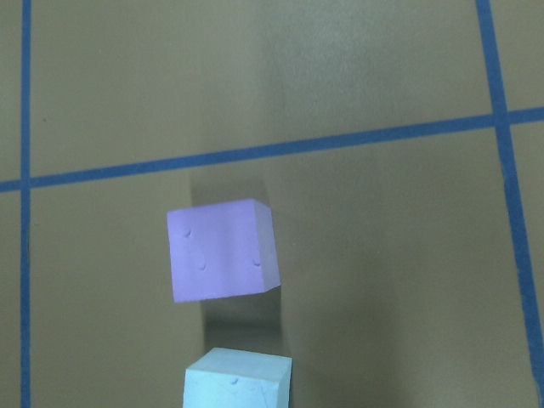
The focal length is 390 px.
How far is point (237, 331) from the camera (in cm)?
30.7
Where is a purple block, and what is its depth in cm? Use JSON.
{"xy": [222, 242], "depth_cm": 25.5}
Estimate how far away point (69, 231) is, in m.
0.345
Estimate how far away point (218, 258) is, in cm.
25.4
